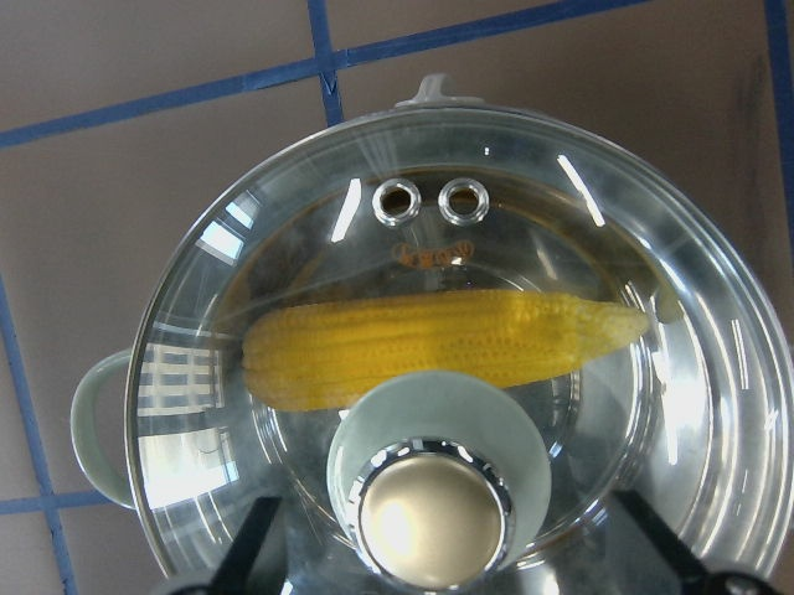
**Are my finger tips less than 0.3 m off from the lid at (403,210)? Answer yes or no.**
yes

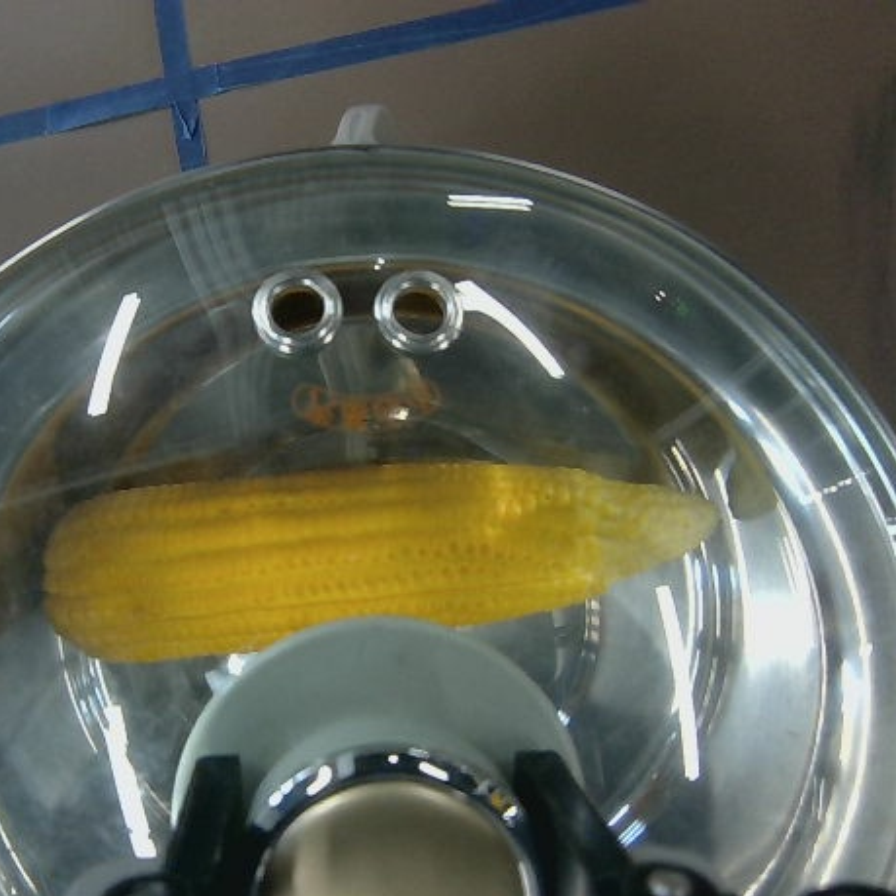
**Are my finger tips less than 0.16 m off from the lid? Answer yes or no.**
yes

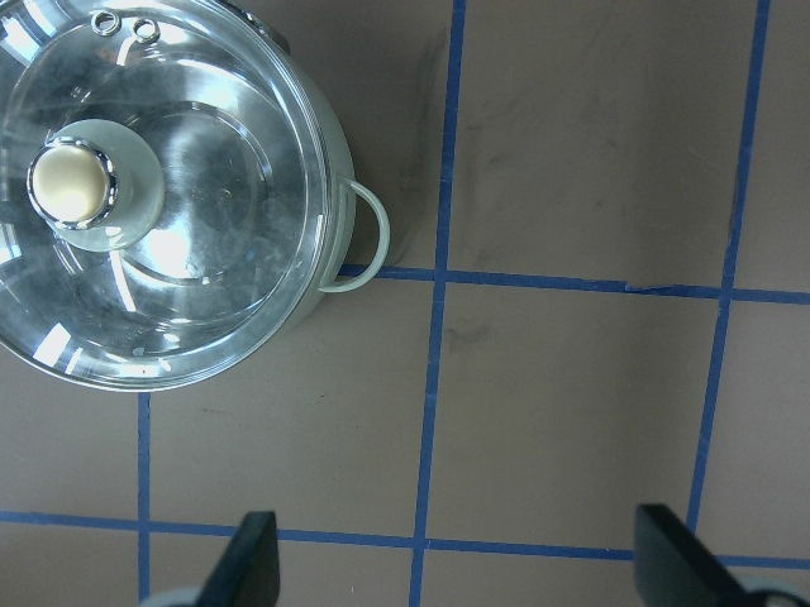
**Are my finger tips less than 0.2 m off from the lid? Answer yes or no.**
no

